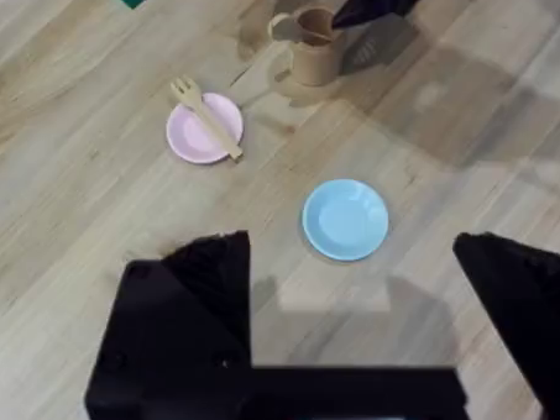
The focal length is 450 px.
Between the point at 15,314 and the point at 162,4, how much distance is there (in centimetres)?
37.4

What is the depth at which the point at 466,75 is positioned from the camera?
0.48m

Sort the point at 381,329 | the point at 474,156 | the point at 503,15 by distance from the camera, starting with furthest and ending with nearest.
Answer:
the point at 503,15 > the point at 474,156 > the point at 381,329

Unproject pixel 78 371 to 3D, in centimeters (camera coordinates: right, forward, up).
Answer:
(-18.4, 40.0, -14.7)

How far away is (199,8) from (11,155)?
0.873 ft

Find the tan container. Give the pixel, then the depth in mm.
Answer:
(310, 58), 434 mm

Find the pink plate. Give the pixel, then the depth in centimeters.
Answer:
[188, 136], 46.3 centimeters

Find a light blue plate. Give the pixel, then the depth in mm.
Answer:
(346, 220), 433 mm

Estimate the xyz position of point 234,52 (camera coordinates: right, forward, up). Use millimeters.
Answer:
(-51, 496, 174)

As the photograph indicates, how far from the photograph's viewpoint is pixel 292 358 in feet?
1.32

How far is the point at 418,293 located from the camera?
1.362 feet

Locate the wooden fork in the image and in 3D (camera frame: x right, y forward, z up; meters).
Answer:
(208, 116), at (-0.074, 0.460, 0.096)

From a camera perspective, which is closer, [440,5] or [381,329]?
[381,329]

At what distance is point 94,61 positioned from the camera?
498 mm

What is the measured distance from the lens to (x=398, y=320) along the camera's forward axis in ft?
1.34

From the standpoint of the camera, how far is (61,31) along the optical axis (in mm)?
512

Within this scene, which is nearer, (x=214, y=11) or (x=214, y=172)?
(x=214, y=172)

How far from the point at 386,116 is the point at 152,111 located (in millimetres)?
246

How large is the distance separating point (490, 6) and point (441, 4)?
50 millimetres

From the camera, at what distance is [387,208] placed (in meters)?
0.44

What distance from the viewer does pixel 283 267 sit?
425 millimetres
